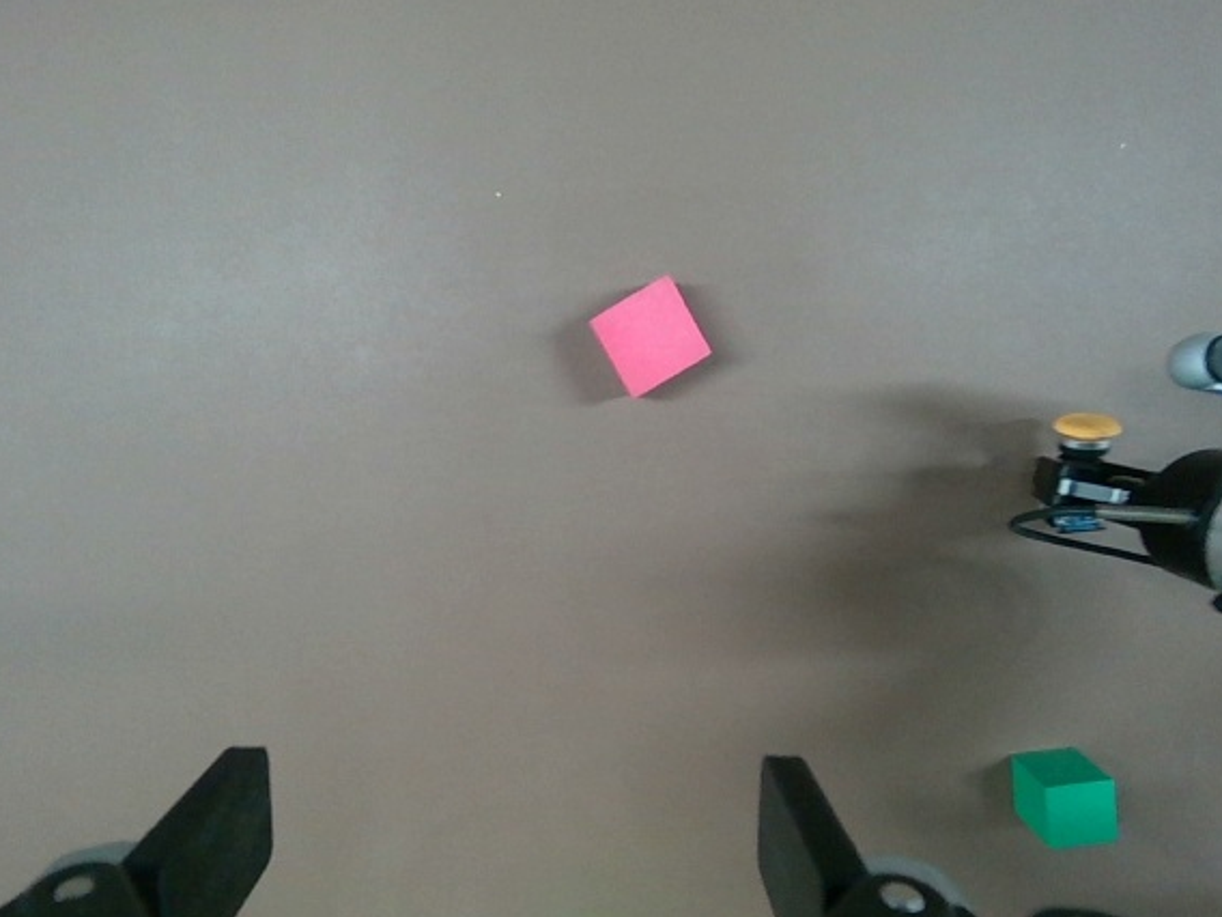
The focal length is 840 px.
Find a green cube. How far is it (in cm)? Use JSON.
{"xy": [1061, 797], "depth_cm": 59.3}
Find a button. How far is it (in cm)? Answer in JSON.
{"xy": [1089, 427], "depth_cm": 46.9}
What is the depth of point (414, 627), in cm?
64.1
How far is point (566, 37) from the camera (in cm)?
57.1
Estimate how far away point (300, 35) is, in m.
0.576
